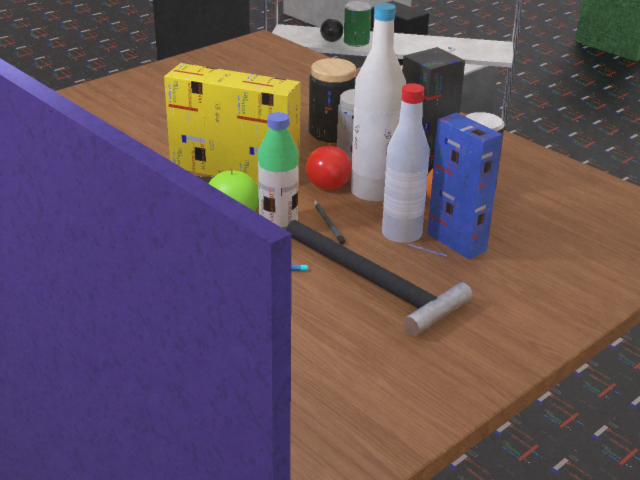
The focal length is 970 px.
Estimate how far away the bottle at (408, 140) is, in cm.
145.5
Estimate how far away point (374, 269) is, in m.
1.314
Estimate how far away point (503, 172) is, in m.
1.608
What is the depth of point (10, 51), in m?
4.382
